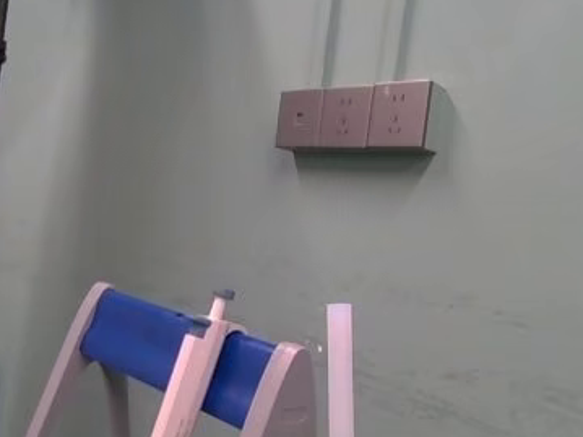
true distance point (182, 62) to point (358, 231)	53.2 centimeters
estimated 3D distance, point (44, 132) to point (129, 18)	39.4 centimeters
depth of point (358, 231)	90.1 centimeters
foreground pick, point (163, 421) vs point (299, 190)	point (163, 421)
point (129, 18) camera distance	136.5 centimeters
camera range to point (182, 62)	122.0 centimeters
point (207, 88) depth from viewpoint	116.6 centimeters
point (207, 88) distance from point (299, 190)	30.8 centimeters
